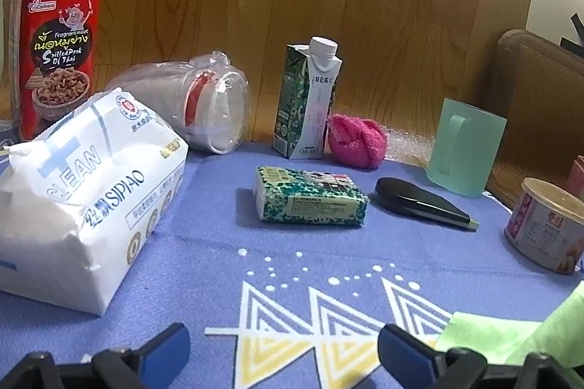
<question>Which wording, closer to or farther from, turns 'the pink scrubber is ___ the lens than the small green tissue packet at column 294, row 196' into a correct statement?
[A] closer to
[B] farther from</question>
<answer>B</answer>
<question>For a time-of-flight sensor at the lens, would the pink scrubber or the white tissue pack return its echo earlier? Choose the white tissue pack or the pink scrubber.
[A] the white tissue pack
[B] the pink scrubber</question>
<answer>A</answer>
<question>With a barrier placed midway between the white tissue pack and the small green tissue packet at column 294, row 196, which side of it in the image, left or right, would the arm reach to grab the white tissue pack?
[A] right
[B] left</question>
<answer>B</answer>
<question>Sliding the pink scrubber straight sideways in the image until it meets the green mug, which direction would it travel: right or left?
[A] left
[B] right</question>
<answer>B</answer>
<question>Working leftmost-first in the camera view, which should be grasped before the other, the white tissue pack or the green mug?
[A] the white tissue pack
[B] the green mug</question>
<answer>A</answer>
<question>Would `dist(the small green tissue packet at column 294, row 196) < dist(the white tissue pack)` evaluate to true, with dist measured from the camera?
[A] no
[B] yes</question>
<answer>A</answer>
